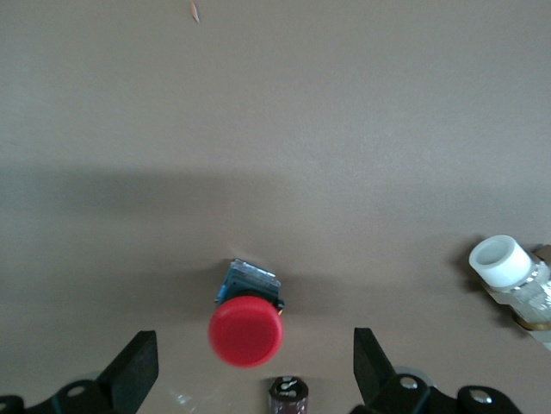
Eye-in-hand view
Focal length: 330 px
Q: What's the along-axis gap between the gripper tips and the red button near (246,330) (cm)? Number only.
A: 0.9
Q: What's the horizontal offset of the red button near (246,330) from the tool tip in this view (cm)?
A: left 0.6
